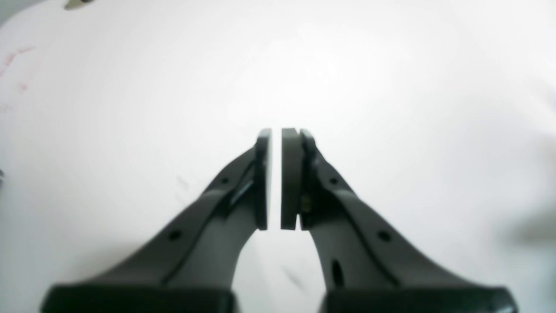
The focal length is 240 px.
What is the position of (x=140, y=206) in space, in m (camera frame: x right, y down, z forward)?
(-0.112, 0.038, 0.186)

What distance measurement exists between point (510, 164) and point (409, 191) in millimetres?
88

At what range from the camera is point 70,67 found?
11.82 inches

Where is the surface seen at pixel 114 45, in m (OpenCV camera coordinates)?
(-0.234, -0.158, 0.325)

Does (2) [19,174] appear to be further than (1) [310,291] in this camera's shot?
Yes

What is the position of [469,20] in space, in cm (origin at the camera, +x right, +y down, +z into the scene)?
(24.1, -17.9, 30.0)

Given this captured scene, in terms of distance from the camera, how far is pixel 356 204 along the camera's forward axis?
0.242 feet

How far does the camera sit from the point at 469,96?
228mm

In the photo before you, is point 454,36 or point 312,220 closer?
point 312,220

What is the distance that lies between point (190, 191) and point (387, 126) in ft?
0.59

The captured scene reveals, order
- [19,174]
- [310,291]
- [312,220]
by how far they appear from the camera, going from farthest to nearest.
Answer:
[19,174] → [310,291] → [312,220]

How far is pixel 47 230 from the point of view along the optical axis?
178 mm

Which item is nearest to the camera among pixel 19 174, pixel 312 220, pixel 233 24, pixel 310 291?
pixel 312 220

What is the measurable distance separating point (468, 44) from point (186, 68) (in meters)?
0.33

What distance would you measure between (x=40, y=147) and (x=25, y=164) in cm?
2.0

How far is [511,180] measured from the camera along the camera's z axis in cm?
17.8

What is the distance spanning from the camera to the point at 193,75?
276 mm

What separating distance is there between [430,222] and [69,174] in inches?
11.74

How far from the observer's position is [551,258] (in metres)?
0.15

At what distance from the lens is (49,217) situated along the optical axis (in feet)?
0.60

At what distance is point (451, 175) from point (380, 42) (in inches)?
7.39

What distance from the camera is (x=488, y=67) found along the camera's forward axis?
248 millimetres
